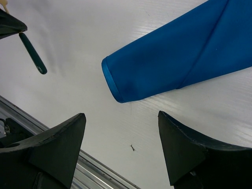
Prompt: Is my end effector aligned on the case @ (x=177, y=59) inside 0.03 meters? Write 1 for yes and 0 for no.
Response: 0

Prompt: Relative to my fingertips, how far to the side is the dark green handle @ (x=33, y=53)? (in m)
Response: I'd say 0.165 meters to the left.

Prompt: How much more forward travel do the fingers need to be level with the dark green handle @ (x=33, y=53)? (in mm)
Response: Still 161 millimeters.

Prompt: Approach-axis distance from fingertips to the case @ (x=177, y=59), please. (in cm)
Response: 7.9 centimeters more.

